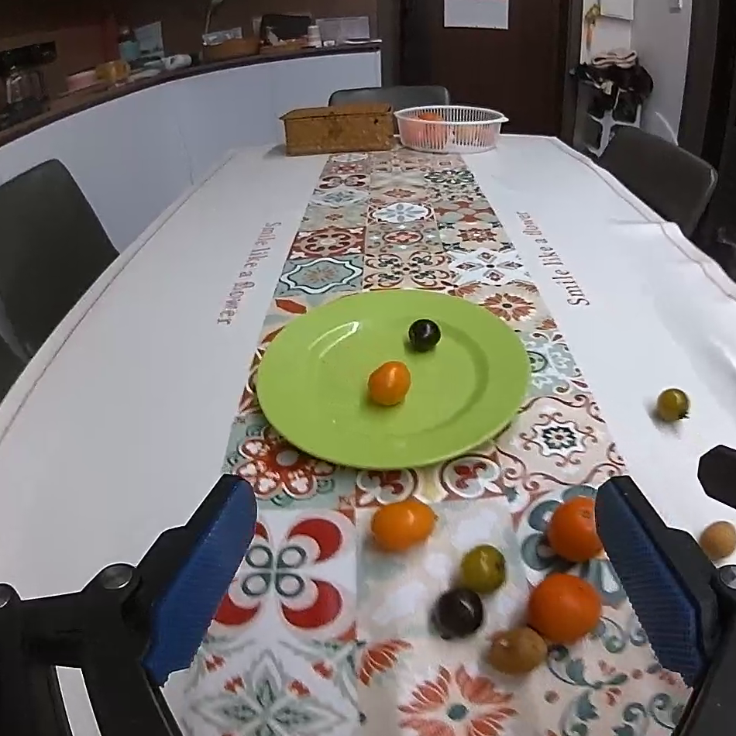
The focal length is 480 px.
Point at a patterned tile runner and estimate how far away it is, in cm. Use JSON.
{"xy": [325, 711], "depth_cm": 18.7}
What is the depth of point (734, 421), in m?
0.346
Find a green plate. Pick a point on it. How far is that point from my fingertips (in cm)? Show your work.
Where the fingertips would meet: at (424, 475), depth ≈ 13.1 cm
Green plate: at (467, 386), depth ≈ 37.8 cm
Ahead = object depth - fingertip depth = 37.8 - 13.1 = 24.7 cm
Right of the fingertips ≈ 3.4 cm
Down from the fingertips ≈ -0.7 cm
Total distance = √(ahead² + right² + down²) = √(24.7² + 3.4² + (-0.7)²) = 24.9 cm
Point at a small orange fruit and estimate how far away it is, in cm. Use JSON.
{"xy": [570, 533], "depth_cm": 24.5}
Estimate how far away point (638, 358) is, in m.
0.415
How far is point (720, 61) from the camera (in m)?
1.405
